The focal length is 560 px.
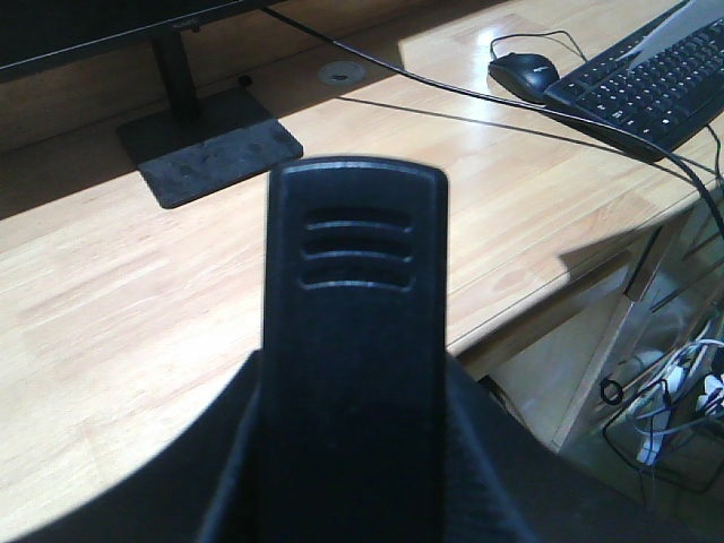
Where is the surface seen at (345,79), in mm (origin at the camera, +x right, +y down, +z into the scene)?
(-3, -235, 779)

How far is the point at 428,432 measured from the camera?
83 millimetres

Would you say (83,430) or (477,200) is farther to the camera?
(477,200)

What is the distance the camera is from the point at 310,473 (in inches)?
2.96

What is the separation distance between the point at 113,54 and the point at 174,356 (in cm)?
41.8

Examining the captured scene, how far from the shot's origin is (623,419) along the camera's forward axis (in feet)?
4.188

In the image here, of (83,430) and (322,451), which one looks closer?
(322,451)

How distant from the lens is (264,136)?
2.221ft

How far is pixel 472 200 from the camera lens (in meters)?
0.593

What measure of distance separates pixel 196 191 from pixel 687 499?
1.214m

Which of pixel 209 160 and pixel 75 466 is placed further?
pixel 209 160

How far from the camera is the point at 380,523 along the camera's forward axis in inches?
2.96

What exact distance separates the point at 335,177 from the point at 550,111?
0.654 meters

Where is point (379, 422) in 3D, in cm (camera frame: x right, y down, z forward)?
(0.5, 2.7, 8.6)

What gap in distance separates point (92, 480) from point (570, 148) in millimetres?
576

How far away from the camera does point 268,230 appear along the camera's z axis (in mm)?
100

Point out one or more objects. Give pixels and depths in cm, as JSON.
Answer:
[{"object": "black stapler", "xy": [354, 338], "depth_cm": 9.2}]

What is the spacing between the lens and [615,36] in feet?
2.712
